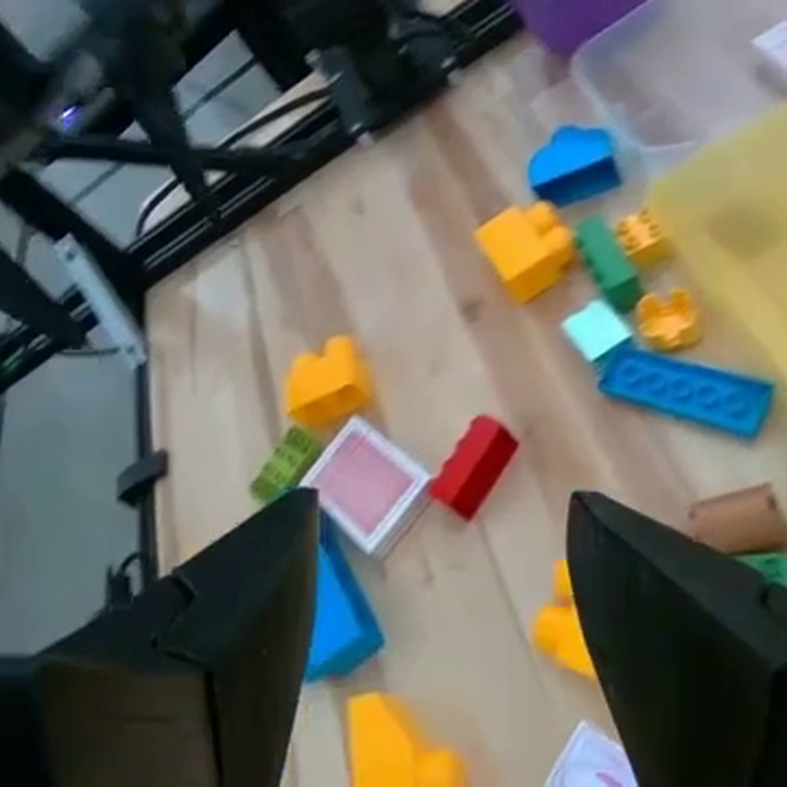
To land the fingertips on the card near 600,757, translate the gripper 9.8 cm to the right, 23.3 cm down and 16.8 cm forward.
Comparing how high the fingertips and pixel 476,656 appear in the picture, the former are higher.
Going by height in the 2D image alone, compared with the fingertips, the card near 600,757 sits lower.
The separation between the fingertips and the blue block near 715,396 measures 35.2 cm.
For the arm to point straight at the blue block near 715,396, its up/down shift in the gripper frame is 8.7 cm down.
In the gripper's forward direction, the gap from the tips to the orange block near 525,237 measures 43.1 cm.
